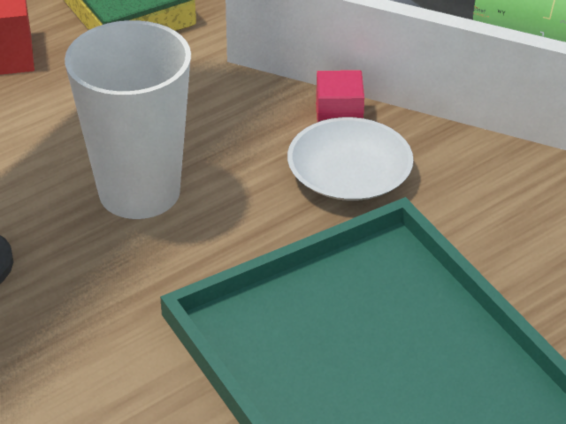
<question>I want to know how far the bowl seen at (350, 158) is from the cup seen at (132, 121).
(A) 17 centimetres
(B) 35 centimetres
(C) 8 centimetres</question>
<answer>A</answer>
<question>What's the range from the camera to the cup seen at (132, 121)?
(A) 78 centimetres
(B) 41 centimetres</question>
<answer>A</answer>
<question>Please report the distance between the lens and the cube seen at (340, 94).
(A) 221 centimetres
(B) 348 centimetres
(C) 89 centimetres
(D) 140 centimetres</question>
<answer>C</answer>
